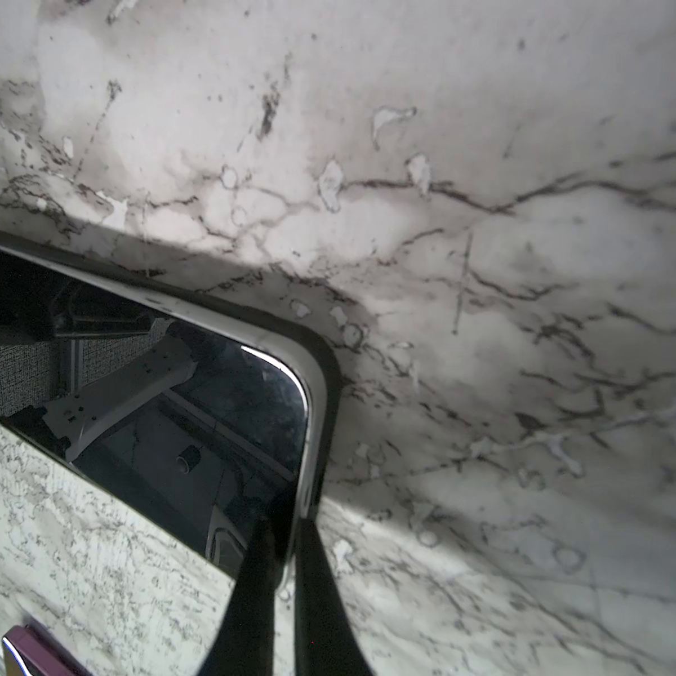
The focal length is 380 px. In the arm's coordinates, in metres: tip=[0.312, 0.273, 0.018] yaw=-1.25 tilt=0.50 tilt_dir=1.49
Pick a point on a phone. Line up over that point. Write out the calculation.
Phone: pixel (175, 392)
Spot straight below the gripper: (308, 497)
Offset right in the picture ≈ -0.034 m
Offset up in the picture ≈ 0.029 m
Picture right, in the arm's axes = (cos(yaw), sin(yaw)) = (cos(-1.25), sin(-1.25)) = (0.315, -0.949)
Picture up, in the arm's axes = (-sin(yaw), cos(yaw)) = (0.949, 0.315)
Move = offset right × picture right + offset up × picture up = -0.034 × (0.315, -0.949) + 0.029 × (0.949, 0.315) = (0.017, 0.041) m
New position = tip + move = (0.312, 0.273) + (0.017, 0.041) = (0.329, 0.314) m
Length of the move = √(0.017² + 0.041²) = 0.044 m
Lined up to begin with (within 0.02 m)? 0.044 ≥ 0.02, so no
